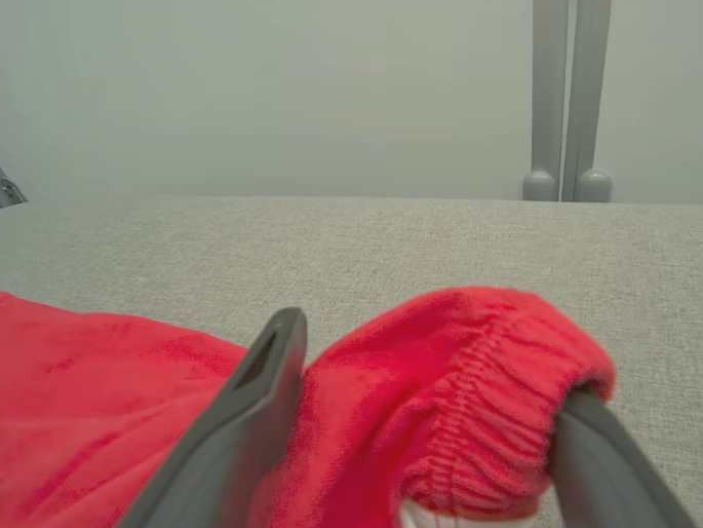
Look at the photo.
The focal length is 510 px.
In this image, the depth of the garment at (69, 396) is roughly 0.259 m.
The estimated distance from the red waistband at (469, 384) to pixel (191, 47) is 0.712 m.
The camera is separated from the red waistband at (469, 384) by 0.083 m.
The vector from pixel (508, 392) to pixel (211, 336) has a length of 0.223 m.
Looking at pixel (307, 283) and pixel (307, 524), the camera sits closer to pixel (307, 524).
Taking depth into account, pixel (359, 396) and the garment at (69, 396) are 0.222 m apart.
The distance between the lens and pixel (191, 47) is 0.685 m.
